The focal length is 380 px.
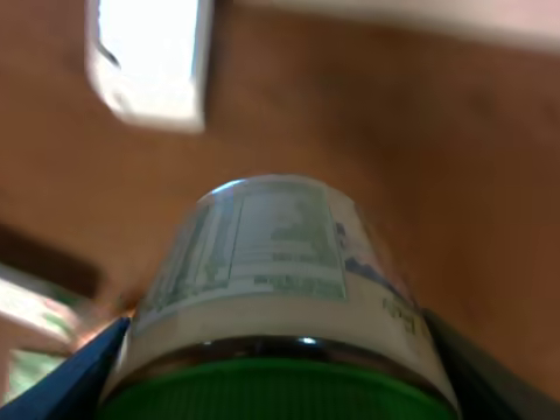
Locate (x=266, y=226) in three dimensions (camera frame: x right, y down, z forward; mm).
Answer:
(-3, 4, 80)

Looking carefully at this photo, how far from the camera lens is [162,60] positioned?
30.7cm

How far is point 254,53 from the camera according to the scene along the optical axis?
387mm

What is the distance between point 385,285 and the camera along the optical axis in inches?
2.99

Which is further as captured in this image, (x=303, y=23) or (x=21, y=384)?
(x=303, y=23)

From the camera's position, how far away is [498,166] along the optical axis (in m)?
0.403

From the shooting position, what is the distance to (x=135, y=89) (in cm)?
31.3

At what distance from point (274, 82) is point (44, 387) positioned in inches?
14.34

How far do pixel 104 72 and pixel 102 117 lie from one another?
0.067 metres

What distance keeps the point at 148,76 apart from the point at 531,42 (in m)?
0.408

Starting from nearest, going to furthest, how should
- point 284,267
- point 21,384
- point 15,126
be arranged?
point 284,267 < point 21,384 < point 15,126

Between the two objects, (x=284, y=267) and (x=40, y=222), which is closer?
(x=284, y=267)

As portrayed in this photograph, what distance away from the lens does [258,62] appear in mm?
386

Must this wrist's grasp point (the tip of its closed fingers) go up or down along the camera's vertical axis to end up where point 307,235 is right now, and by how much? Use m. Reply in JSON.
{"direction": "up", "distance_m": 0.029}

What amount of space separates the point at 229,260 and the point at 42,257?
0.347 m

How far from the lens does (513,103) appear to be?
0.412m

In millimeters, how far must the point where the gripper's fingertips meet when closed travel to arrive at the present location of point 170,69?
275

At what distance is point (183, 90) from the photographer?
313 mm

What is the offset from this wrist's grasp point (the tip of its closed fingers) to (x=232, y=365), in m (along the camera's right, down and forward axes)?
(-0.004, -0.011, -0.039)

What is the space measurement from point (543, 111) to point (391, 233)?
0.218m

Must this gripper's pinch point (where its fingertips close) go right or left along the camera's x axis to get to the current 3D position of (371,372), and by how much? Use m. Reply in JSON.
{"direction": "right", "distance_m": 0.017}

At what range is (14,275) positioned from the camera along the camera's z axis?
0.308 metres

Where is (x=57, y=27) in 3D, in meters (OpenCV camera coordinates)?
(-0.223, -0.183, 0.367)

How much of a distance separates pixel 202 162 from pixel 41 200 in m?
0.156

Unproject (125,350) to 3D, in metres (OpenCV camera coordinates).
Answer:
(-0.030, 0.027, 0.071)

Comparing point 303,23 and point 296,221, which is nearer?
point 296,221

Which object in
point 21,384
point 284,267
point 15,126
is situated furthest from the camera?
point 15,126
